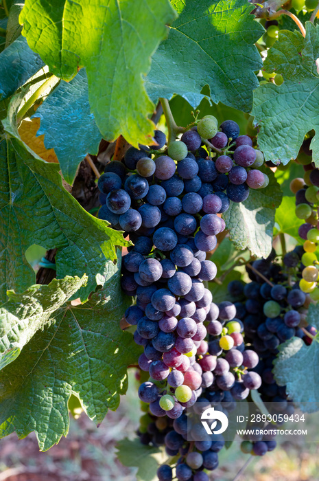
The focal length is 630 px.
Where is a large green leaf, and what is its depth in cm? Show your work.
Location: (68, 124)
Endpoints: (67, 82), (71, 183)
Size in pixels = √((71 - 67)² + (183 - 82)²) = 101 px
Real size ≈ 6.0 cm
Distance from the camera = focal length · real size / size in pixels = 630 · 6.0 / 101 = 37.4 cm
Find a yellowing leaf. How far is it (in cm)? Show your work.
Location: (36, 141)
Endpoints: (22, 120), (51, 161)
Size in pixels = √((51 - 22)² + (161 - 120)²) = 50 px
Real size ≈ 3.5 cm
Distance from the camera = focal length · real size / size in pixels = 630 · 3.5 / 50 = 44.1 cm
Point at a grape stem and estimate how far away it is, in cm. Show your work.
Location: (170, 121)
Endpoints: (162, 97), (175, 139)
Size in pixels = √((175 - 162)² + (139 - 97)²) = 44 px
Real size ≈ 2.8 cm
Distance from the camera = focal length · real size / size in pixels = 630 · 2.8 / 44 = 40.1 cm
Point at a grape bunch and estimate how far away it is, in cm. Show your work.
Location: (180, 275)
Endpoints: (183, 135), (186, 478)
Size in pixels = √((186 - 183)² + (478 - 135)²) = 343 px
Real size ≈ 21.9 cm
Distance from the camera = focal length · real size / size in pixels = 630 · 21.9 / 343 = 40.2 cm
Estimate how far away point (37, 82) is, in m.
0.40
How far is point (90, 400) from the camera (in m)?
0.43
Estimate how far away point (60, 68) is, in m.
0.37
